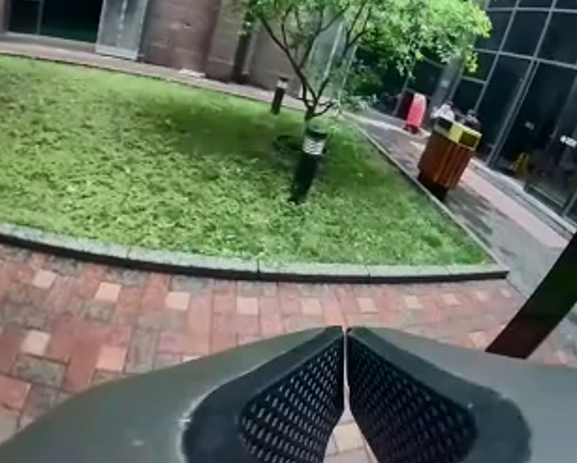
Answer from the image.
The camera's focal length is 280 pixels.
Tell me: pixel [183, 40] or pixel [203, 108], which is nearer the camera?
pixel [203, 108]
Which one is closer to the lens, pixel [213, 189] or pixel [170, 283], in this image?
pixel [170, 283]
Estimate the distance from the camera to pixel [119, 23]. Measure in centimetres. Digits only.
432
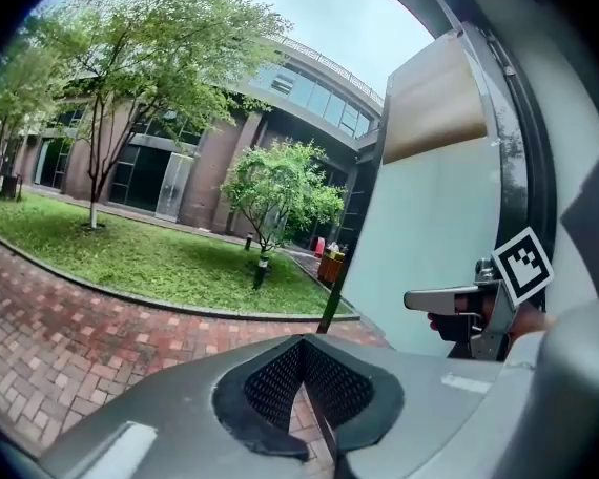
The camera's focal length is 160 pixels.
Tell me: pixel [347, 257] or the door leaf seen at [430, 243], which is nearer the camera?
door leaf seen at [430, 243]
Which one is closer to the lens, pixel [277, 168] or pixel [279, 131], in this image?
pixel [277, 168]
Estimate the distance from the camera to pixel [275, 124]. Measure in centimetres. Digits only.
568
